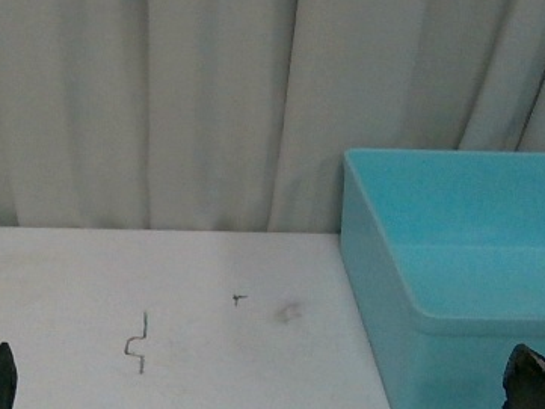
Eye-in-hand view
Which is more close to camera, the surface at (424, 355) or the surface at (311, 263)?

The surface at (424, 355) is in front.

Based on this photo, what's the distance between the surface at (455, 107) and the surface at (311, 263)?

That's roughly 189 mm.

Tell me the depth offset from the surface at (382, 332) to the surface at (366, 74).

It's 77 mm deeper.

